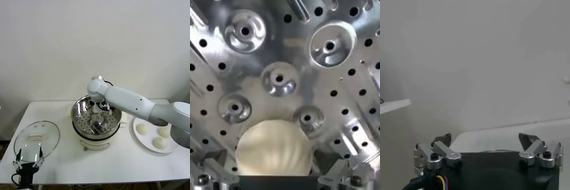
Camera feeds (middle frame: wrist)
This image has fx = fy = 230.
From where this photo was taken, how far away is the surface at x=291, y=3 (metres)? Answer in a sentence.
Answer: From where the picture was taken, the surface at x=291, y=3 is about 0.183 metres away.
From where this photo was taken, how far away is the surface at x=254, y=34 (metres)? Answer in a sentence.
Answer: From where the picture was taken, the surface at x=254, y=34 is about 0.191 metres away.
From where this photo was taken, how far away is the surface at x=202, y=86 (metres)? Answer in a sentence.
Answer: From where the picture was taken, the surface at x=202, y=86 is about 0.208 metres away.
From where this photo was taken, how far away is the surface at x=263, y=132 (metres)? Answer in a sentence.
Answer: From where the picture was taken, the surface at x=263, y=132 is about 0.233 metres away.
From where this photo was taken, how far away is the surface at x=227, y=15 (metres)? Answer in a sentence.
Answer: From where the picture was taken, the surface at x=227, y=15 is about 0.181 metres away.
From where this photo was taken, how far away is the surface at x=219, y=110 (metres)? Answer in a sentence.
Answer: From where the picture was taken, the surface at x=219, y=110 is about 0.221 metres away.
